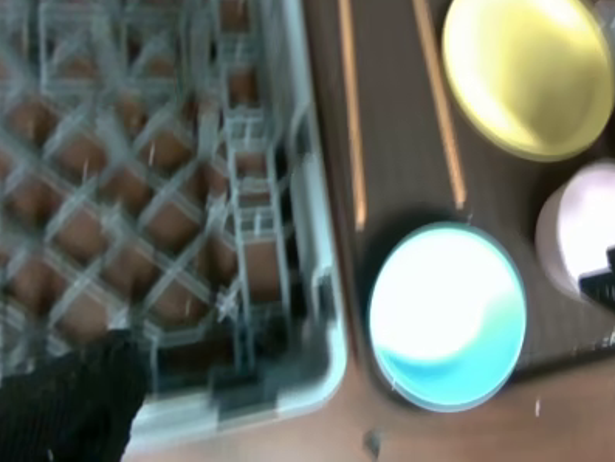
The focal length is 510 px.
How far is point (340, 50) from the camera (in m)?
0.42
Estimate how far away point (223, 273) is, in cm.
34.5
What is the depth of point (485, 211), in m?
0.43
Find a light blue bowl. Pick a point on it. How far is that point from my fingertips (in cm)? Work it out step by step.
Where the fingertips would meet: pixel (370, 361), depth ≈ 9.5 cm
Light blue bowl: pixel (450, 304), depth ≈ 39.4 cm
Forward = object depth - fingertip depth = 39.4 - 9.5 = 29.9 cm
Right of the fingertips ≈ 5.9 cm
Down from the fingertips ≈ 6.1 cm
Straight-line distance = √(forward² + right² + down²) = √(29.9² + 5.9² + 6.1²) = 31.1 cm
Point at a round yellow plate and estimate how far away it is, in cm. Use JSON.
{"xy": [529, 58], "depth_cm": 48.2}
